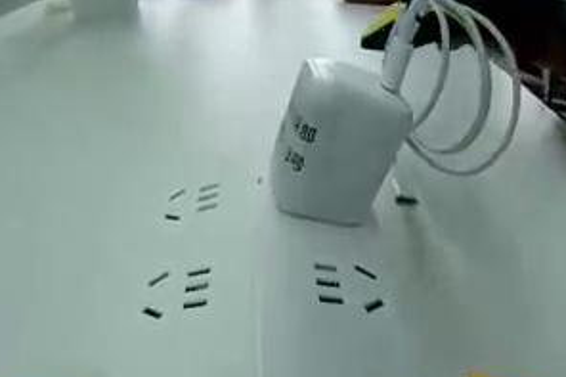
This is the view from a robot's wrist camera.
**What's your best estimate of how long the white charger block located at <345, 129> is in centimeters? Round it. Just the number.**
6

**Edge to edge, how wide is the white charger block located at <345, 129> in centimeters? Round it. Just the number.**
4

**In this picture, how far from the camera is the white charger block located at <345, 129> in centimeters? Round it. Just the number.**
13

